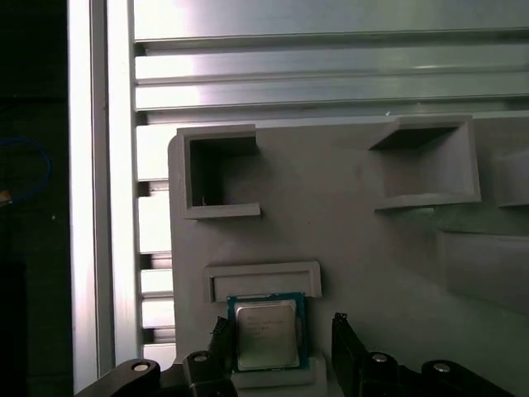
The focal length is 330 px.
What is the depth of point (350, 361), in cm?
11.4
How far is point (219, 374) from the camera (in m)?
0.10
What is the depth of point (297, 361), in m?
0.16
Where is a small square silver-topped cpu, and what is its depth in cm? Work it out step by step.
Position in the image: (267, 324)
Edge pixels: (264, 301), (268, 368)
Apparent size = sqrt((268 - 264)^2 + (368 - 301)^2) = 67 px
Physical size ≈ 3.2 cm
Depth = focal length * physical size / apparent size = 330 * 3.2 / 67 = 15.8 cm
